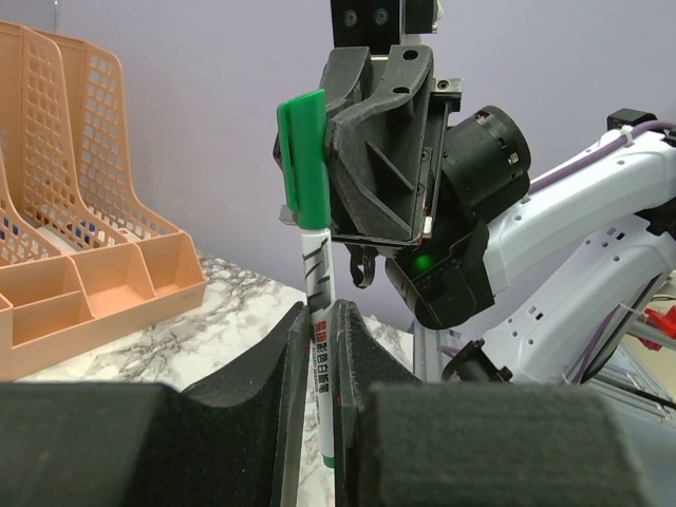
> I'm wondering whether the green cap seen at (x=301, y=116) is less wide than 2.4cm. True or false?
True
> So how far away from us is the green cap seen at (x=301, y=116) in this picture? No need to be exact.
12cm
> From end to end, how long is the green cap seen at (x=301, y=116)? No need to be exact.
4cm
